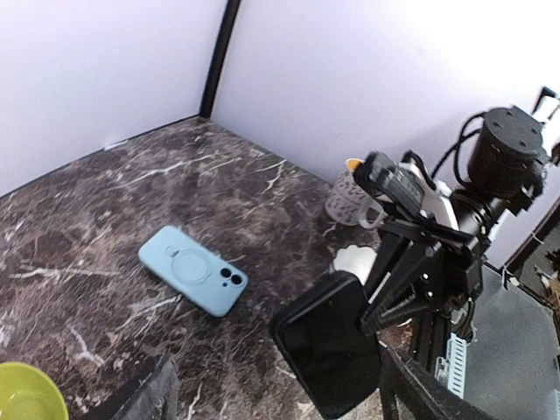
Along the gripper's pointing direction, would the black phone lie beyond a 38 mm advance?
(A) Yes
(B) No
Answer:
A
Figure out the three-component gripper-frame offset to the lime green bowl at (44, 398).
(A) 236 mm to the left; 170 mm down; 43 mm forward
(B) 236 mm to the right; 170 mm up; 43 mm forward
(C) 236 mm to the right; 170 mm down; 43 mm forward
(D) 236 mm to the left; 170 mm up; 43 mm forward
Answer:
A
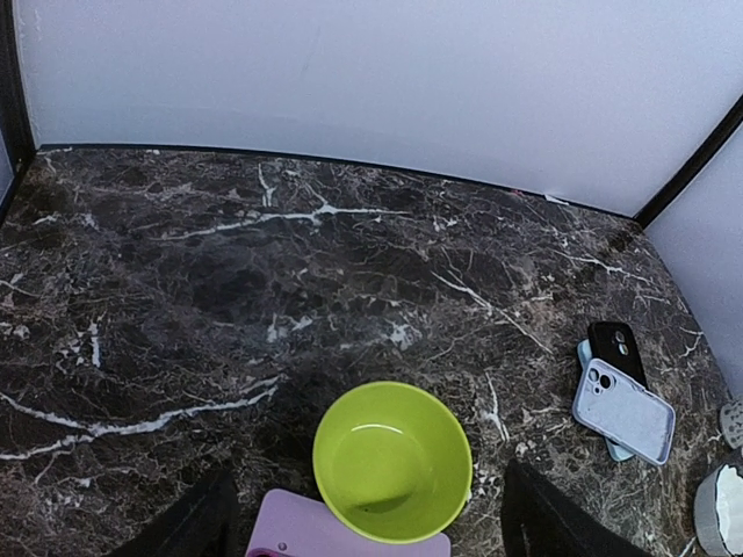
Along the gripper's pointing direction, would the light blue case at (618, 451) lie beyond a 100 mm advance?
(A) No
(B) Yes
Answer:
B
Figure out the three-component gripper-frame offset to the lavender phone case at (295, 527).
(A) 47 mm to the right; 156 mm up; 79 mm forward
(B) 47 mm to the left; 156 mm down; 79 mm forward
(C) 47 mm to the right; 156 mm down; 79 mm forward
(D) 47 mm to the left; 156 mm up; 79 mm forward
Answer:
B
